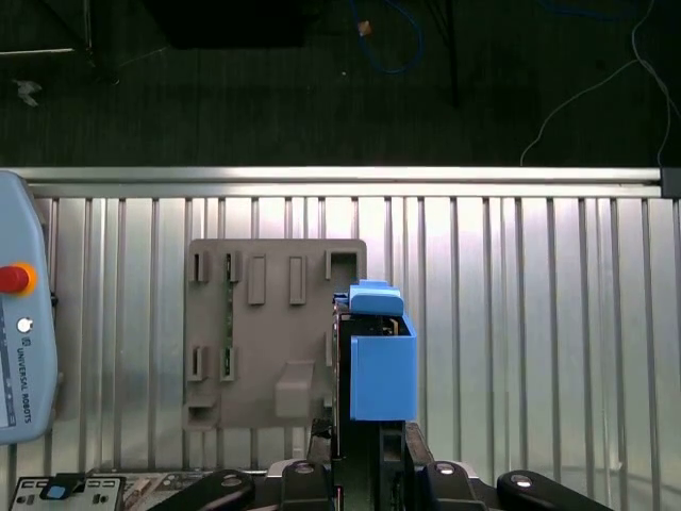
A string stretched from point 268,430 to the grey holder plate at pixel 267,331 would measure 116 mm.
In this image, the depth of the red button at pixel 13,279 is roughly 434 mm.
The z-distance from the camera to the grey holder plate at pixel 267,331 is 487 mm.
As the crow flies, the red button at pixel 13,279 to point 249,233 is 248 mm.
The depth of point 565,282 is 508 mm.
